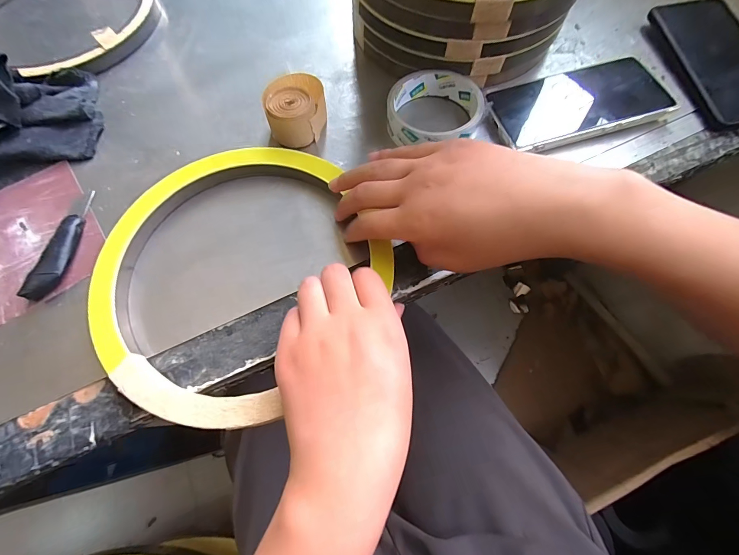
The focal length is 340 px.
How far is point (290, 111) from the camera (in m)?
0.30
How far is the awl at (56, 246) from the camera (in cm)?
28.0
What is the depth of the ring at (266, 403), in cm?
26.5
